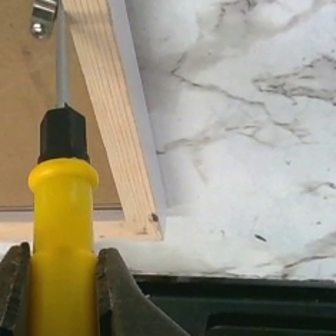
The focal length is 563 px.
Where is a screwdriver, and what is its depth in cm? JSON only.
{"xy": [62, 325], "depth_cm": 11.9}
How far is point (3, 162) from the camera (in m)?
0.248
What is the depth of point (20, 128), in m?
0.233
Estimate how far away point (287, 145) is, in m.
0.232
